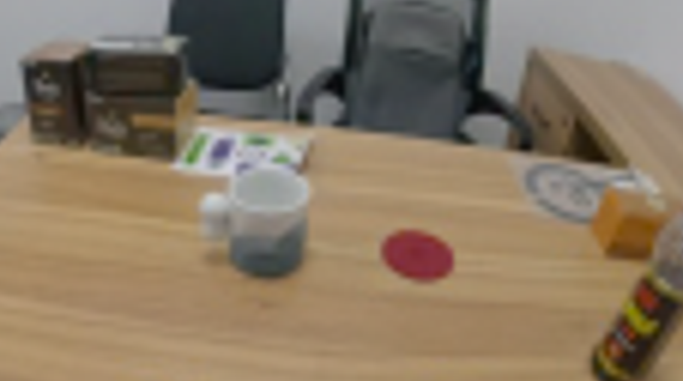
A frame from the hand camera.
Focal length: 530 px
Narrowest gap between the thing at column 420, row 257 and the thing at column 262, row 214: 11 cm
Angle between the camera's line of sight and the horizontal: 33 deg
